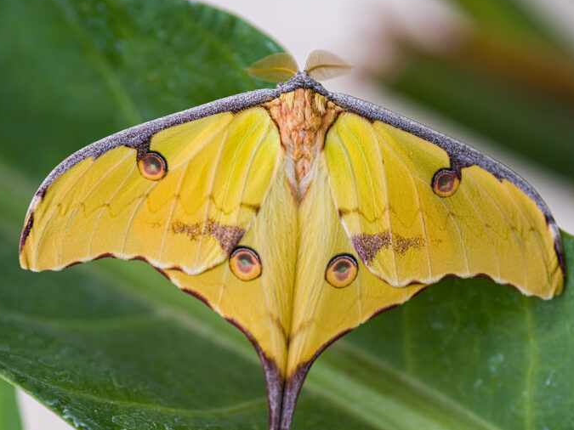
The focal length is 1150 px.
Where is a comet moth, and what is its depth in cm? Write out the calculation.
Pixel: (294, 234)
Endpoints: (19, 251), (555, 225)
Size in the image = √((555 − 19)² + (251 − 225)²) = 537 px
Real size ≈ 12.5 cm
Depth = focal length × real size / size in the image = 1150 × 12.5 / 537 = 26.8 cm
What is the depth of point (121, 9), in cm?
30.1
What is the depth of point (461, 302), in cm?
28.9
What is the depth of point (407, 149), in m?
0.271
